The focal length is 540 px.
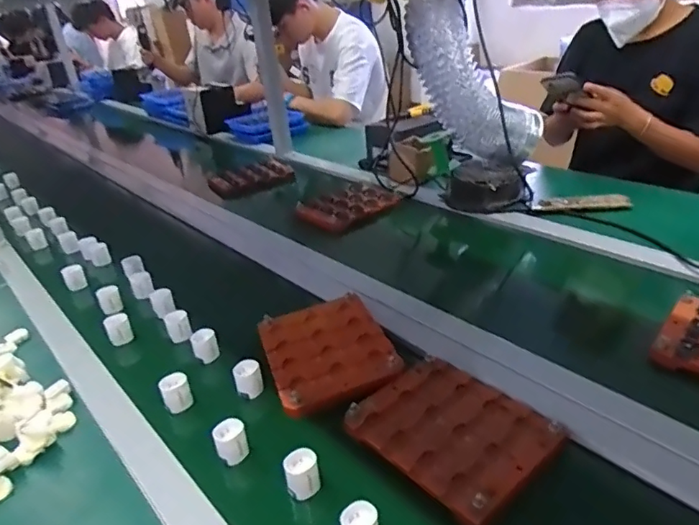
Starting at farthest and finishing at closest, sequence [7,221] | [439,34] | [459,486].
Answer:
[7,221] → [439,34] → [459,486]

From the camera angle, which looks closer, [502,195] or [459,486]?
[459,486]

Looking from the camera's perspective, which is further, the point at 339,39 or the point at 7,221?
the point at 339,39

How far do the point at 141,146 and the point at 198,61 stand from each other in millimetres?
464

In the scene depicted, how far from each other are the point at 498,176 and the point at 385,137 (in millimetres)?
356

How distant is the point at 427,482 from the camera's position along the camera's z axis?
0.505m

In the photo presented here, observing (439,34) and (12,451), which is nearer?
(12,451)

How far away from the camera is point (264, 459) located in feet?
1.930

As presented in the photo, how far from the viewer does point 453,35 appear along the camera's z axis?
0.982m

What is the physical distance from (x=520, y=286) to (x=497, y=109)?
40.4cm

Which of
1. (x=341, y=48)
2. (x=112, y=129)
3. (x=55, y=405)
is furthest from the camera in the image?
(x=112, y=129)

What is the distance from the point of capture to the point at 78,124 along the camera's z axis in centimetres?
258.2

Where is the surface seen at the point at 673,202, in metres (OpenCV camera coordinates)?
(0.683, -0.126, 1.100)

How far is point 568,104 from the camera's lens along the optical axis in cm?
107.9

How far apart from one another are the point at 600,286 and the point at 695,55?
2.156 feet

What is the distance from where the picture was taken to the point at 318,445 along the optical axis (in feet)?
1.885

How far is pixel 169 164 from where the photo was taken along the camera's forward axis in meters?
2.587

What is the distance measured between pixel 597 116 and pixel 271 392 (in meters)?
0.845

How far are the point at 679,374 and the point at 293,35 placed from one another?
5.220ft

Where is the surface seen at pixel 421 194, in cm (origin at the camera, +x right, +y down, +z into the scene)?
(15.5, -14.5, 115.4)

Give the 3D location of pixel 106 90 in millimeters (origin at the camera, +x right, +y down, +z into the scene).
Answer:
(-1054, -751, 2427)

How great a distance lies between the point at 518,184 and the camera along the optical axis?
105.1 centimetres

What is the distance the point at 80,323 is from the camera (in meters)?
0.900
